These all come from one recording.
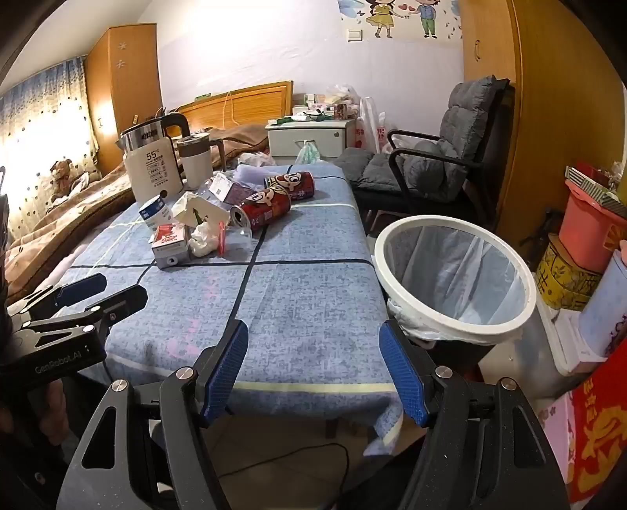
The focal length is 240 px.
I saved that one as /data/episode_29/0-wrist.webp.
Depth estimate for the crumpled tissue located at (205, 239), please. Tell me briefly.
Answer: About 11.7 inches from the camera.
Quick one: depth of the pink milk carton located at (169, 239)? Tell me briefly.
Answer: Maybe 11.4 inches.
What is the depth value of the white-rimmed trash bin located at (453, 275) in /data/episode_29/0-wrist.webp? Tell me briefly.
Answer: 15.0 inches.
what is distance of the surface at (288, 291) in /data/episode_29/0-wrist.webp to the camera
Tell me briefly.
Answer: 9.9 inches or so.
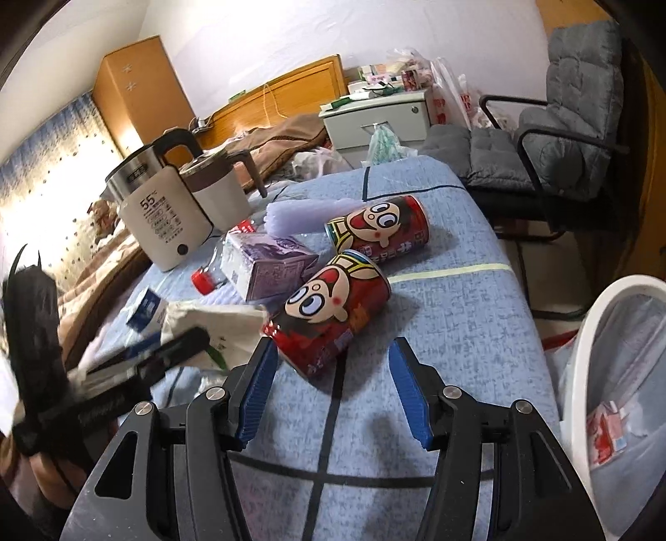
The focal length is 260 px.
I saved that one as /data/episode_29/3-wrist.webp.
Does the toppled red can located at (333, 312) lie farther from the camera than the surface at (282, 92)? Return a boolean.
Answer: False
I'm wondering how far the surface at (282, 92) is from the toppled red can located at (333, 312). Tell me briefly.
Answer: Close to 59.2 inches.
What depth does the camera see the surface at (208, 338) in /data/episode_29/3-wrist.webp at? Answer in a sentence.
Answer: That's 6.3 inches.
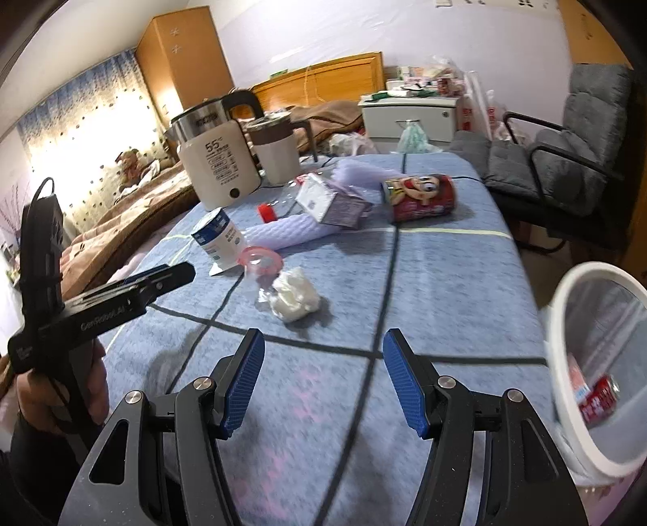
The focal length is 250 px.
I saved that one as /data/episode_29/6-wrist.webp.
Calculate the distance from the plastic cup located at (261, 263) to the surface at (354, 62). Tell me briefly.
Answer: About 55.5 inches, straight-line.
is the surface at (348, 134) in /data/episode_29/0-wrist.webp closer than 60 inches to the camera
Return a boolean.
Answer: True
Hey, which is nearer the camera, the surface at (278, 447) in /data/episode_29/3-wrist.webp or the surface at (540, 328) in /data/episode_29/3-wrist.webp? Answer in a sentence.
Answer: That would be the surface at (278, 447) in /data/episode_29/3-wrist.webp.
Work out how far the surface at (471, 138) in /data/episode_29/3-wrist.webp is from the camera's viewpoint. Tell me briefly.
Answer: Roughly 21.6 inches from the viewpoint.
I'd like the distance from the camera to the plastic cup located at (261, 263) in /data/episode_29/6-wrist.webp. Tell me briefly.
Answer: Roughly 9.5 inches from the viewpoint.
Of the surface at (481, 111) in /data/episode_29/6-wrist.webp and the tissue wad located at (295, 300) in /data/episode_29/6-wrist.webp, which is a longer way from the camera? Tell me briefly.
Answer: Looks like the surface at (481, 111) in /data/episode_29/6-wrist.webp.
